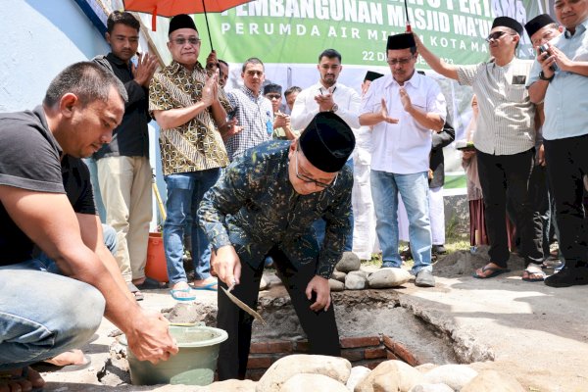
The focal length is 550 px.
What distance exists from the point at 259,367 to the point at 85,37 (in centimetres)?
307

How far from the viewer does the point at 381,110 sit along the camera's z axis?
488 centimetres

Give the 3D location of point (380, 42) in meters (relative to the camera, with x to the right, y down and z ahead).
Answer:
(1.20, -2.13, 7.65)

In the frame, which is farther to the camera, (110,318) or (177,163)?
(177,163)

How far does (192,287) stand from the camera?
4609mm

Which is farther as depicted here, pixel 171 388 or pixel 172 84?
pixel 172 84

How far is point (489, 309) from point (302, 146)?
1990 millimetres

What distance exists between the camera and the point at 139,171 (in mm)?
4445

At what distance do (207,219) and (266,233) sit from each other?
0.36 meters

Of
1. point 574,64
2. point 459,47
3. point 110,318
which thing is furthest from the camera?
point 459,47

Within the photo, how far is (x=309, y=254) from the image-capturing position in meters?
3.27

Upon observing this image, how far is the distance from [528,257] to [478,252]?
2.71 ft

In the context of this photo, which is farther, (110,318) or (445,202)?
(445,202)

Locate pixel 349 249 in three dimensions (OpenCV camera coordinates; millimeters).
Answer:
(552, 532, 5492)

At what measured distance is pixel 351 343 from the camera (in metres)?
3.96

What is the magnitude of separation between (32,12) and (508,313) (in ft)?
11.9

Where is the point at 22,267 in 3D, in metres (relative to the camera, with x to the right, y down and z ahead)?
(-1.12, 0.29, 2.27)

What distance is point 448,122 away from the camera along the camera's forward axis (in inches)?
254

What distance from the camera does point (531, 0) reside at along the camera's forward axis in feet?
28.8

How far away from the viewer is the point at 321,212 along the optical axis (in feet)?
10.2

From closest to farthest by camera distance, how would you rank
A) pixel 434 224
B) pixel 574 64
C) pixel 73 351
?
pixel 73 351 → pixel 574 64 → pixel 434 224

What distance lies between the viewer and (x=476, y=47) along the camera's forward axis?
830cm

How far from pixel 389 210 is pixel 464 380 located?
2.89m
